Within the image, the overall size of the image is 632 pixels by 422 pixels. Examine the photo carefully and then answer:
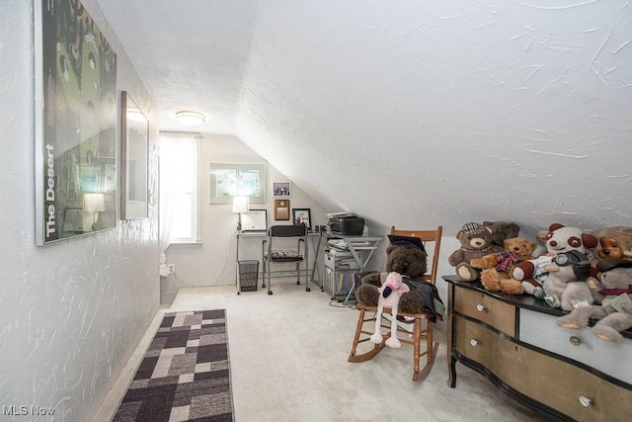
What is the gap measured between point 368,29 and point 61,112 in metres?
1.21

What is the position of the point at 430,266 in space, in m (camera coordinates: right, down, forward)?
(1.07, 0.52, 3.00)

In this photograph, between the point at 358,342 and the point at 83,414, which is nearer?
the point at 83,414

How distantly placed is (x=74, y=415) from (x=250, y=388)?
0.84 metres

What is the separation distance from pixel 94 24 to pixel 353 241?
2870mm

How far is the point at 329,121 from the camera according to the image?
85.4 inches

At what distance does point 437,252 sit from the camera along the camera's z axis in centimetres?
234

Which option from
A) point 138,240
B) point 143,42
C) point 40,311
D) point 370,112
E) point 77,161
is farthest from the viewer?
point 138,240

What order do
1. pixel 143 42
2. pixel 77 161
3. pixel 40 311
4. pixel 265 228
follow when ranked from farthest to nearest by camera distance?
pixel 265 228, pixel 143 42, pixel 77 161, pixel 40 311

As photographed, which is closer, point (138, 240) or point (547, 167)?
point (547, 167)

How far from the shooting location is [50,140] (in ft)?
3.68

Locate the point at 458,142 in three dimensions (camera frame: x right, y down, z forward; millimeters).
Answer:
(654, -312, 1472)

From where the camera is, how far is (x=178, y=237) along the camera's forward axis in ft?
14.6

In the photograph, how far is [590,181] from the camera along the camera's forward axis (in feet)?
4.02

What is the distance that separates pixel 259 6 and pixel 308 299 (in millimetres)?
2989

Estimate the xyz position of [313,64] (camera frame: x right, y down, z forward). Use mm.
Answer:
(-13, -797, 1751)

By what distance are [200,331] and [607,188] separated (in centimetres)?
288

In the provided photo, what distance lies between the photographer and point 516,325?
1414 mm

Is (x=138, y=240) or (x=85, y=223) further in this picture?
(x=138, y=240)

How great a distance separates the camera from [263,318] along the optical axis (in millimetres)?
3121

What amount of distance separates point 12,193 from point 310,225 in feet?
13.1

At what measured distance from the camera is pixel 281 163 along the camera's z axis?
4148 mm

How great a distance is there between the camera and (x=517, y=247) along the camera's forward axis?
1.69 meters
